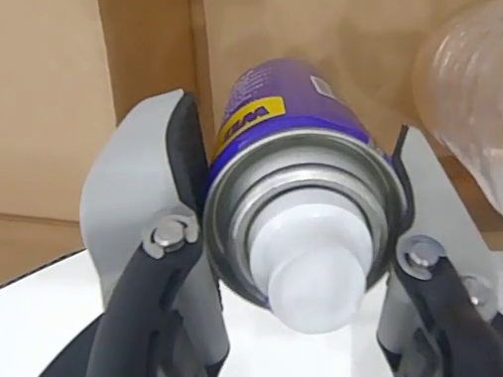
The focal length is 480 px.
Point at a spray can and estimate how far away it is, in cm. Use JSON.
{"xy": [303, 212], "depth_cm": 9.5}
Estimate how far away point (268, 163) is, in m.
0.104
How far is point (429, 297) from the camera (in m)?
0.087
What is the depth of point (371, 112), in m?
0.224
